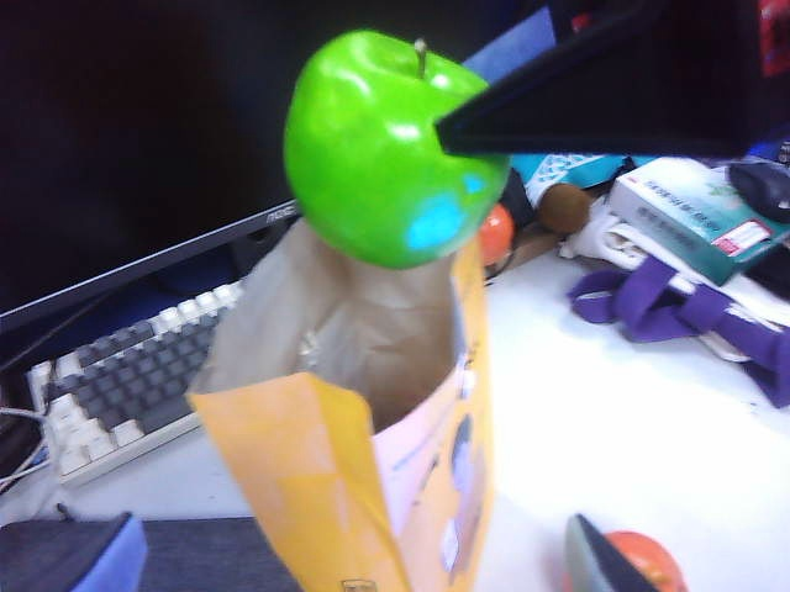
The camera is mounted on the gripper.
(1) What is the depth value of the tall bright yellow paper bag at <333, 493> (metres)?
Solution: 0.254
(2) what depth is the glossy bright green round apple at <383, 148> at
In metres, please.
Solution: 0.172
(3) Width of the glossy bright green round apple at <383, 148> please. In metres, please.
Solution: 0.077
